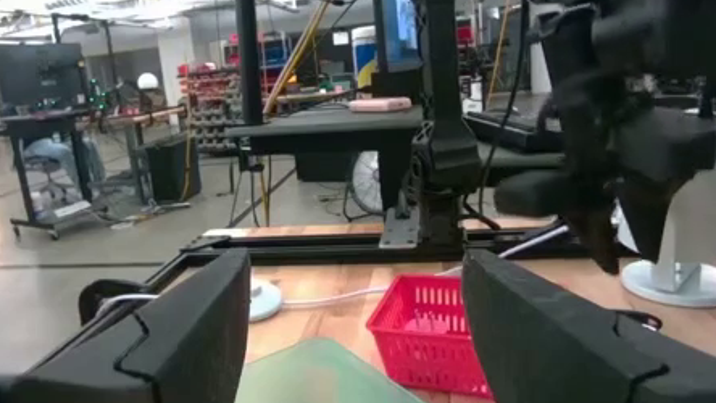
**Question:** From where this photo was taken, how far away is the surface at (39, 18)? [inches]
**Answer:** 179.9 inches.

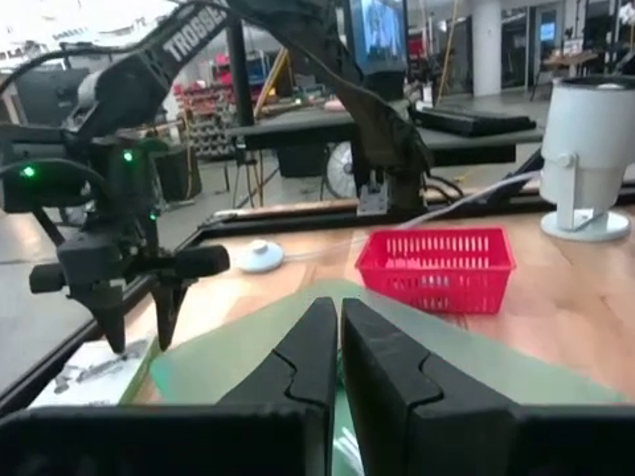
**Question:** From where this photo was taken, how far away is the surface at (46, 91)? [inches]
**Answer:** 130.5 inches.

